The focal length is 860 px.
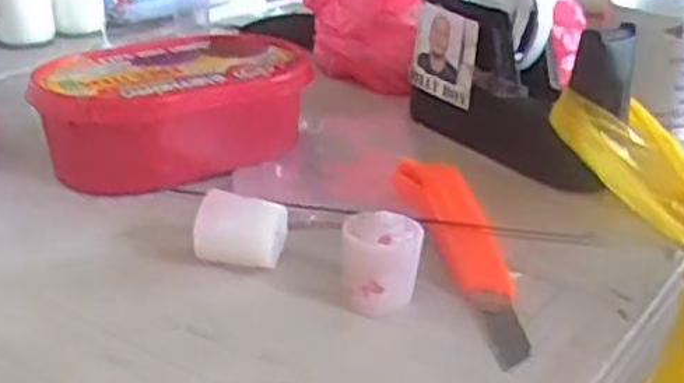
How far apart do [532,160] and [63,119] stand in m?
0.340

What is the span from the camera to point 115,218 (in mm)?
513

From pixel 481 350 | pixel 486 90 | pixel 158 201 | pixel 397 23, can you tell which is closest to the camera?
pixel 481 350

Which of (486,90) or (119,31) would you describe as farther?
(119,31)

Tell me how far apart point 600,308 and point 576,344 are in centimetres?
3.6

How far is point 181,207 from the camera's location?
514 mm

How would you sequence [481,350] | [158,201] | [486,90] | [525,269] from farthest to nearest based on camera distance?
[486,90] → [158,201] → [525,269] → [481,350]

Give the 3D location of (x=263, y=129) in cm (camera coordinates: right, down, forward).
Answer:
(-5.2, -4.1, 56.7)

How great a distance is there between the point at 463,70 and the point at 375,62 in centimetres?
16.4

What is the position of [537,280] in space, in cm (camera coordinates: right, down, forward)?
(10.0, 4.5, 44.2)

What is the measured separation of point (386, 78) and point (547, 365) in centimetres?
42.5

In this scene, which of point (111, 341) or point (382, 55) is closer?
point (111, 341)

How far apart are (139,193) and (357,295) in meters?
0.196

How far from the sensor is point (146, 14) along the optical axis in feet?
3.224

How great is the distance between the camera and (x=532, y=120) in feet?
1.962

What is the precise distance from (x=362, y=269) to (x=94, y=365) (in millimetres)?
131

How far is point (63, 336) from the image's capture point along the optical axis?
0.404 meters

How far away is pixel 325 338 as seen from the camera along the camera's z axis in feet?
1.324

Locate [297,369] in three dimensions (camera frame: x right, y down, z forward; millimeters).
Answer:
(-20, 79, 379)

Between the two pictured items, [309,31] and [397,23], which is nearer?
[397,23]

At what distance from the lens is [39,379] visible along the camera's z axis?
37.2 centimetres

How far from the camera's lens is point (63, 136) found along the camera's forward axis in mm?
539

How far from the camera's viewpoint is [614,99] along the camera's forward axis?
564 mm
